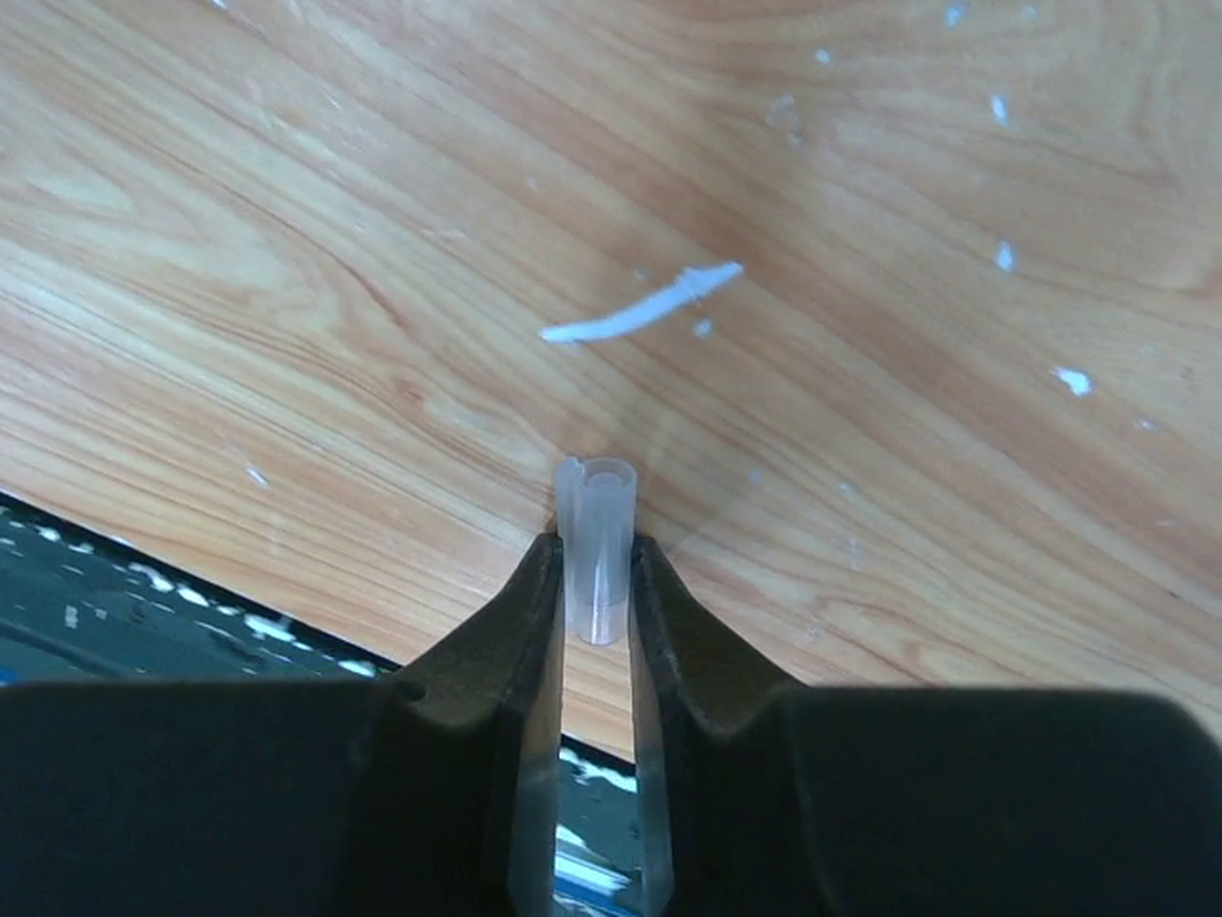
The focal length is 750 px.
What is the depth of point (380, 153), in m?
0.110
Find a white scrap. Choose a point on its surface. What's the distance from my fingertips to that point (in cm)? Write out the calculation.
Where the fingertips would meet: at (573, 551), depth: about 14.9 cm
White scrap: at (697, 281), depth: about 11.6 cm
Forward = object depth - fingertip depth = 11.6 - 14.9 = -3.3 cm
Right of the fingertips: about 2.1 cm
Down from the fingertips: about -4.6 cm
Total distance = sqrt(forward^2 + right^2 + down^2) = sqrt((-3.3)^2 + 2.1^2 + (-4.6)^2) = 6.0 cm
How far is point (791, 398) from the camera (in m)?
0.127
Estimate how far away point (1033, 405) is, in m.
0.123
